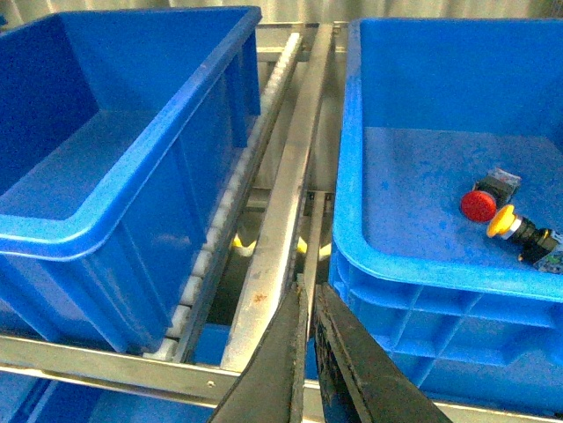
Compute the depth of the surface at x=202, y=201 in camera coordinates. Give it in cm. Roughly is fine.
39 centimetres
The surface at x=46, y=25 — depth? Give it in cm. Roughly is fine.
57 centimetres
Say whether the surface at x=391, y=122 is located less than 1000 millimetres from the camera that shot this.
Yes
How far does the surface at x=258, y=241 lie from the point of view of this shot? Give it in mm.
383 millimetres
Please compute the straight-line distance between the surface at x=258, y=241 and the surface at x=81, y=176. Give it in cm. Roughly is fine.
33 centimetres
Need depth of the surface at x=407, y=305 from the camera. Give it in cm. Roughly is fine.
17 centimetres
